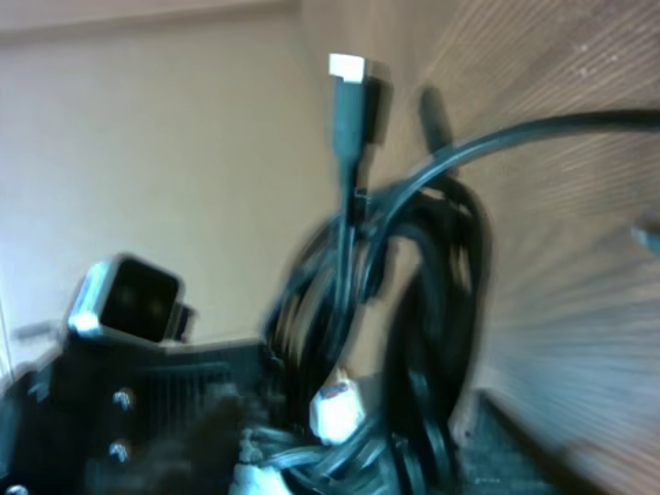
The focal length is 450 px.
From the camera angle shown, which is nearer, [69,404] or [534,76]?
[69,404]

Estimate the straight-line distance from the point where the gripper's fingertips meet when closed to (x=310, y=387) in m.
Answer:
0.08

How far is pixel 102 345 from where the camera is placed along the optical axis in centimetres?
21.3

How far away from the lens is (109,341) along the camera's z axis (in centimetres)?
22.3

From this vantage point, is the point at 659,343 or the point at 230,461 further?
the point at 659,343

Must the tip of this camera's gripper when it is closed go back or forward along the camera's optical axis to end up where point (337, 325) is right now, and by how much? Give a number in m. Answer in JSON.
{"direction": "forward", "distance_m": 0.075}

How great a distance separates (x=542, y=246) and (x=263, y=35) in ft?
2.71

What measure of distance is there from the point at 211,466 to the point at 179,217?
853mm

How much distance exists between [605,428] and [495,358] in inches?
5.65

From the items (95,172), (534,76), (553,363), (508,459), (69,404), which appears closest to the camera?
(508,459)

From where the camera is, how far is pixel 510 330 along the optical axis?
0.36 metres

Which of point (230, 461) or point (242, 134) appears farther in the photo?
point (242, 134)

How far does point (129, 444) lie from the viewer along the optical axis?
18.3 centimetres

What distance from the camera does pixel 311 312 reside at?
0.17m

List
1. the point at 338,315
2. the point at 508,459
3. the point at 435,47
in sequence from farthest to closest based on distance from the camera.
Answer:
the point at 435,47, the point at 338,315, the point at 508,459

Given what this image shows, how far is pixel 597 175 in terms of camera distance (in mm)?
216

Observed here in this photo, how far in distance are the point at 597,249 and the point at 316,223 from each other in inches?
27.43

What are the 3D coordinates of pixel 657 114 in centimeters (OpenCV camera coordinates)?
(13.5, -5.5, 17.3)

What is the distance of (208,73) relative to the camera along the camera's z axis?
2.972 feet

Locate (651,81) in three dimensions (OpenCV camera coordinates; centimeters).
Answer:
(13.2, -6.8, 17.3)

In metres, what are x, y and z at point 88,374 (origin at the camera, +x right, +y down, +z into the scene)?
(-0.102, 0.054, 0.196)

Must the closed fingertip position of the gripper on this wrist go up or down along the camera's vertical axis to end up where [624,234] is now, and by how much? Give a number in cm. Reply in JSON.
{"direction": "up", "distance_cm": 4.1}

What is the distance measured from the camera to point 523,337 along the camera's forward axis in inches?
13.45

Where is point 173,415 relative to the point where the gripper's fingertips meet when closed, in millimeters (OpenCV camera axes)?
(-72, 36, 96)

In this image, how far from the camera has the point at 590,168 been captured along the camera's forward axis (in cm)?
22.0

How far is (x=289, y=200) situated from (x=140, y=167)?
285mm

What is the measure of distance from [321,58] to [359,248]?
0.77m
